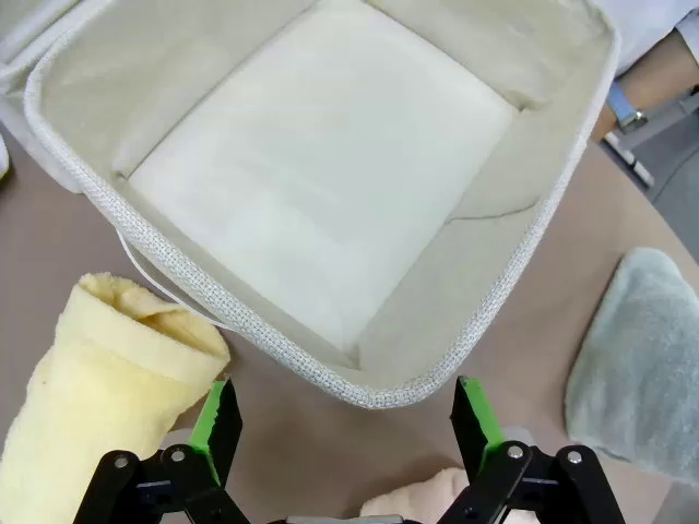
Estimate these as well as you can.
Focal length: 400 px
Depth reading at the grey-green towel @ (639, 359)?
approximately 20.4 cm

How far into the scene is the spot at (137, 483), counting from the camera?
approximately 8.1 cm

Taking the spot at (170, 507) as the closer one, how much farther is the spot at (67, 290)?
approximately 13.9 cm

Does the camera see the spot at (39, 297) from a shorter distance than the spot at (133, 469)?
nope

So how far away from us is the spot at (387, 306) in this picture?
approximately 25.1 cm

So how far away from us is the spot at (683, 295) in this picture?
approximately 21.0 cm

